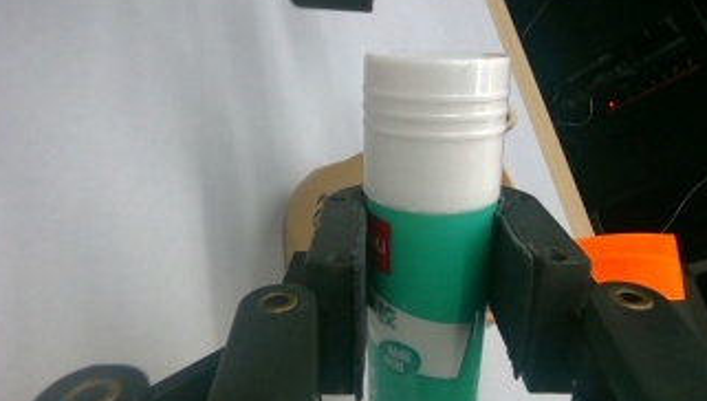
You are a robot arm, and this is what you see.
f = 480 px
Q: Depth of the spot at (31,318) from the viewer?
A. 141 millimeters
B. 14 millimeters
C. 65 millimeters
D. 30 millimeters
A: A
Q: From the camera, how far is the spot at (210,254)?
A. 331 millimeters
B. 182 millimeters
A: B
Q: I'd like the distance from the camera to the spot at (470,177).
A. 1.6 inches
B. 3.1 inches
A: B
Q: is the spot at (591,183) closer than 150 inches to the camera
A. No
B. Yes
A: B
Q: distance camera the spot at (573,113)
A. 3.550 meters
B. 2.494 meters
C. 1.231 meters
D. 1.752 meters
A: D
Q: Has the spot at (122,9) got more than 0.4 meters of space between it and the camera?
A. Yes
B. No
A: B
